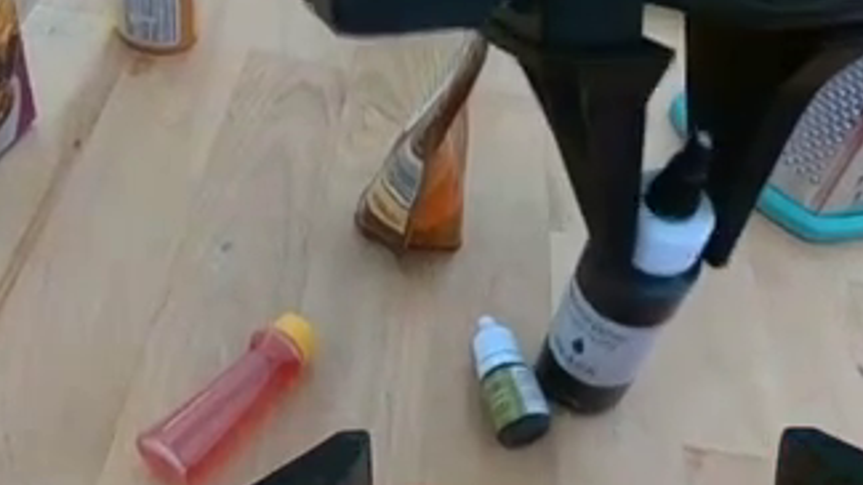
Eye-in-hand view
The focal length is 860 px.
If the orange-red tube is nudged a bit to the left in the camera view, does the horizontal gap between it and the tiny green-capped bottle at (504, 382) shrink?
Answer:
No.
If objects are stored in an array ordered by image column, with index 0 at the left, which gets the last index: the tiny green-capped bottle at (504, 382) or the orange-red tube?
Answer:
The tiny green-capped bottle.
